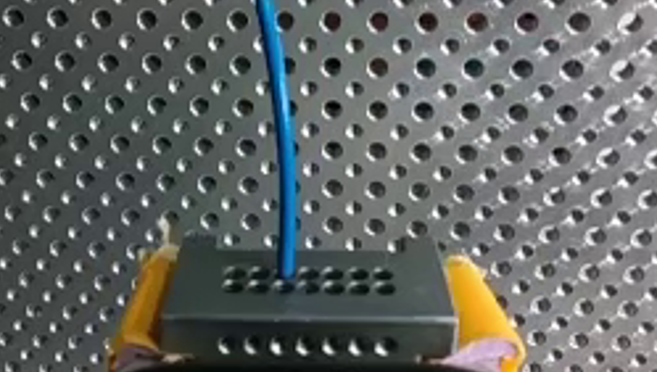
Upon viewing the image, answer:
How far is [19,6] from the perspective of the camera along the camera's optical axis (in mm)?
342

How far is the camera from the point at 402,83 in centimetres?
34.9

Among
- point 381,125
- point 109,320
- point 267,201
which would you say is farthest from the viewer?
point 109,320

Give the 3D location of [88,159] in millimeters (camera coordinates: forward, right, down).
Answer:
(376, -115, -13)

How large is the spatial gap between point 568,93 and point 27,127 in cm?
24.6

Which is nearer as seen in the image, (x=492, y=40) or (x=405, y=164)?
(x=492, y=40)

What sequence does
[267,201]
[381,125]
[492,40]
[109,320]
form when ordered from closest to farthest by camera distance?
[492,40]
[381,125]
[267,201]
[109,320]

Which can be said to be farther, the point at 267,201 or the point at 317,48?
the point at 267,201

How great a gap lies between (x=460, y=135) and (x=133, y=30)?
0.15 m

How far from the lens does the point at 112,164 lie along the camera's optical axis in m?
0.38

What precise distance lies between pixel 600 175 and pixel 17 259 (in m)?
0.29

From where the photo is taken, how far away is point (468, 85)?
0.34 metres

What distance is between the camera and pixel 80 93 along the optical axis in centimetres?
36.0

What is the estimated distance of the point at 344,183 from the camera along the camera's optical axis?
14.58 inches

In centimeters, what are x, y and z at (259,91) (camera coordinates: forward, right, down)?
(35.4, -3.1, -4.3)

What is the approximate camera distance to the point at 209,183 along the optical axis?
381 mm

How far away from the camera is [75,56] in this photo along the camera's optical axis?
35.1 centimetres

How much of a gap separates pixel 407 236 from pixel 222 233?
3.56 inches

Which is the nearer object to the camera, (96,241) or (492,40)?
(492,40)

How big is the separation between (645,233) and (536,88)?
0.09 m

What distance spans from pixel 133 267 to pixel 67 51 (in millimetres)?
116

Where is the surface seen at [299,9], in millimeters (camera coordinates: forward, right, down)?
(333, -12, -75)

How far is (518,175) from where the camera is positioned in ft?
1.19
